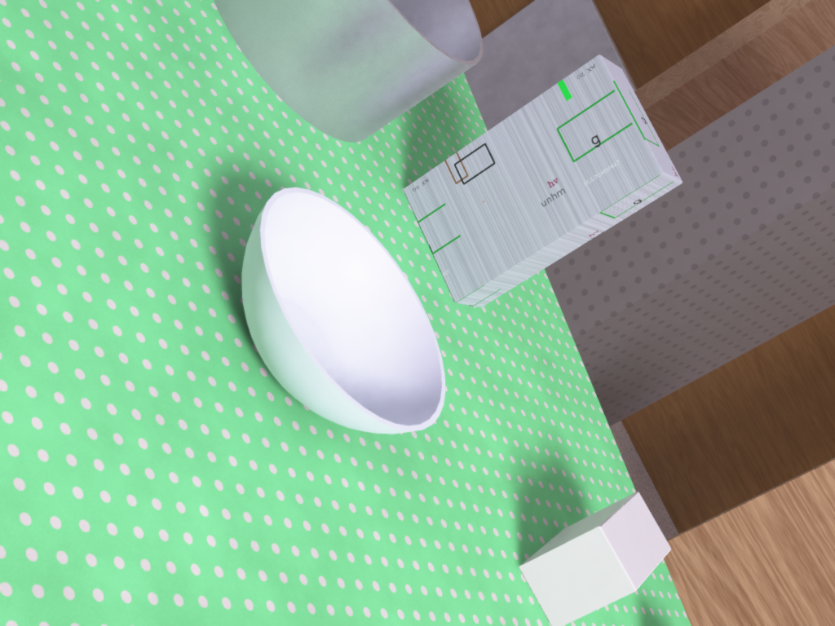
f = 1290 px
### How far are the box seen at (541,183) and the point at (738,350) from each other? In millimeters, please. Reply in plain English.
Going straight from the box seen at (541,183) to the point at (738,350) covers 1842 millimeters.

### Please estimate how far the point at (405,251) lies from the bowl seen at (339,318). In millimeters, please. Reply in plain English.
The straight-line distance between the point at (405,251) and the bowl seen at (339,318) is 149 millimeters.

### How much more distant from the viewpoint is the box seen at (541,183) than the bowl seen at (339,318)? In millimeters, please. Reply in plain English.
Seen from the camera, the box seen at (541,183) lies further off than the bowl seen at (339,318) by about 133 millimeters.

